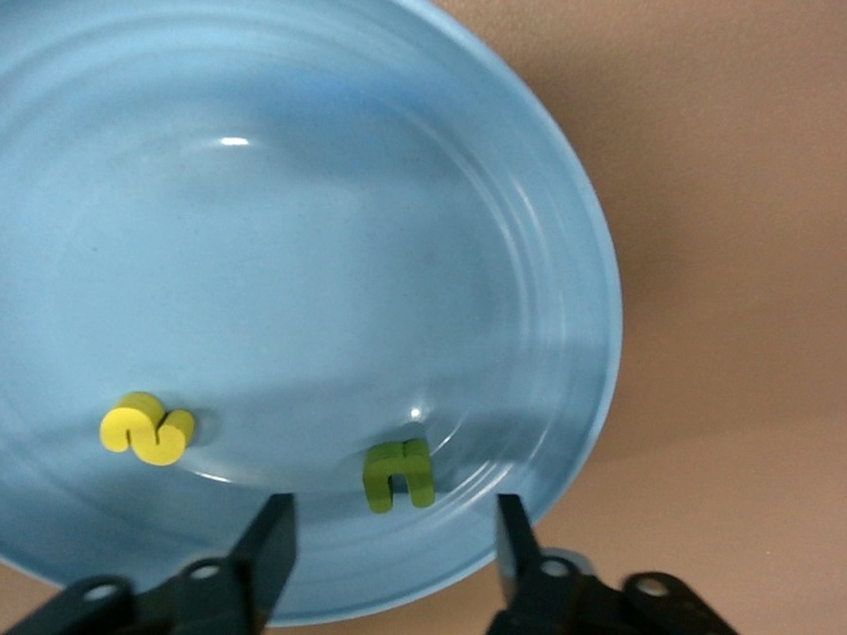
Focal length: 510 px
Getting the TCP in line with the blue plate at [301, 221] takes 0.022 m left and 0.091 m up.
